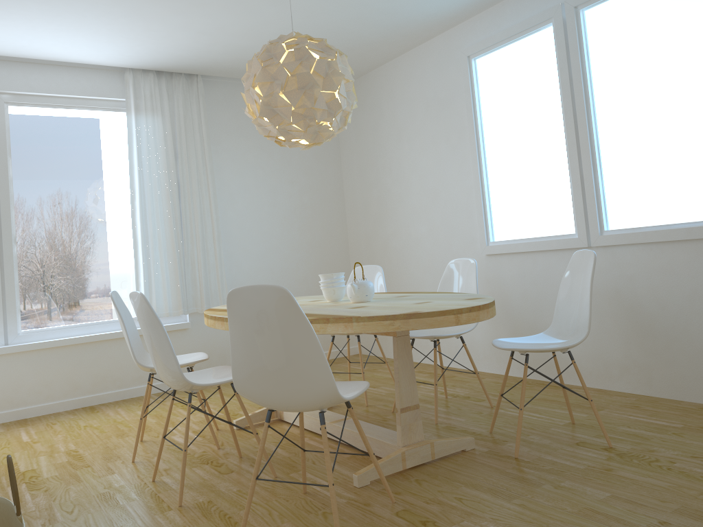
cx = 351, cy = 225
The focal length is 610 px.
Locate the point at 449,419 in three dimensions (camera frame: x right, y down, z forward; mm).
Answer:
(556, 1105, 3451)

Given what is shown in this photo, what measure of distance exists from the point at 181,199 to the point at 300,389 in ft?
11.4

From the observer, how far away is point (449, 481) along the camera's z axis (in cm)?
253

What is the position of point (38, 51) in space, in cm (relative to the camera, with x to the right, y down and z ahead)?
(-234, -129, 453)

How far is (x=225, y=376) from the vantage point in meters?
2.89

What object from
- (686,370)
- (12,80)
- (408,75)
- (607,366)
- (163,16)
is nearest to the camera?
(686,370)

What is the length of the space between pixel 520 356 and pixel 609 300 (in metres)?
0.86

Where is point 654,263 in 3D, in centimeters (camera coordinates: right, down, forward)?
(175, 22, 351)

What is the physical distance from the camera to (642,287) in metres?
3.57

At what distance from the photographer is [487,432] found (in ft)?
10.3

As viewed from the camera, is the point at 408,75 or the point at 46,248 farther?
the point at 408,75

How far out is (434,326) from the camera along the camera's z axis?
7.76ft

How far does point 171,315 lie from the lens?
502 centimetres

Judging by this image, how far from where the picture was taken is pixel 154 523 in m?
2.36

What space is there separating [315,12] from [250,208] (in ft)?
6.68

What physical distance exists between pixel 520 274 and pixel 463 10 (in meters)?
1.98

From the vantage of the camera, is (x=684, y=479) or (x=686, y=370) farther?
(x=686, y=370)

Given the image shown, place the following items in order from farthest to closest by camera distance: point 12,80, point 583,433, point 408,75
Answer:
point 408,75 → point 12,80 → point 583,433

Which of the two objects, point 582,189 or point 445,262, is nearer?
point 582,189

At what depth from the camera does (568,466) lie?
258cm

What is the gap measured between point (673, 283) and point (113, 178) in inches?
166

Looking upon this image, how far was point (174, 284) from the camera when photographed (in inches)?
199

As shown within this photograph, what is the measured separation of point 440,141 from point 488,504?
3.22 m
